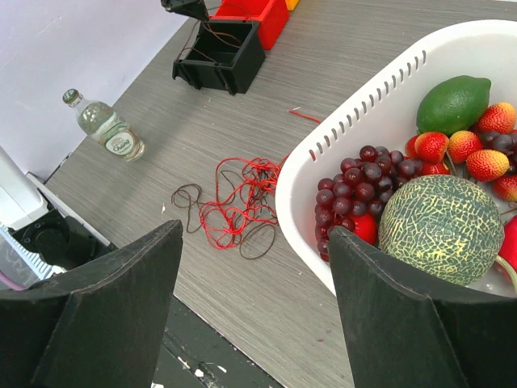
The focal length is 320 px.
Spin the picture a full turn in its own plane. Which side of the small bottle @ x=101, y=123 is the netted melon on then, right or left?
Right.
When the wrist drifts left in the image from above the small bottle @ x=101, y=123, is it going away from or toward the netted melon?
Away from.
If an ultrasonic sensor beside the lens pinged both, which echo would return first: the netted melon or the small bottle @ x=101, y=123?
The netted melon.
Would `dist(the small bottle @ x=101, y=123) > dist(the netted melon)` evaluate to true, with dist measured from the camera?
Yes.
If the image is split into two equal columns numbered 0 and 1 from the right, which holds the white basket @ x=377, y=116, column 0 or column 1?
Column 0.
